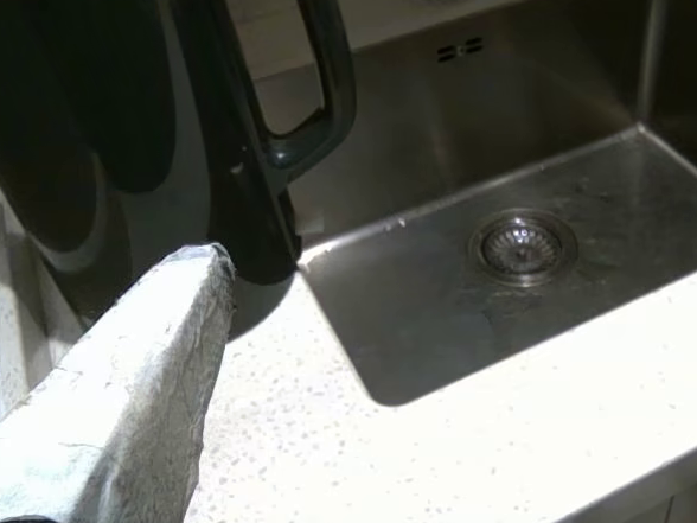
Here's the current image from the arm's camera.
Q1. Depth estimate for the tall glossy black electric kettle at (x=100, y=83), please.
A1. 0.357 m

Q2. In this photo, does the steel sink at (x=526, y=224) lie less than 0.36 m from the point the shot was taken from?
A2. nope

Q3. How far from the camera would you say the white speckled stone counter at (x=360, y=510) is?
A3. 0.371 m

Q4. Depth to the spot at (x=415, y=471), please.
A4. 0.382 m

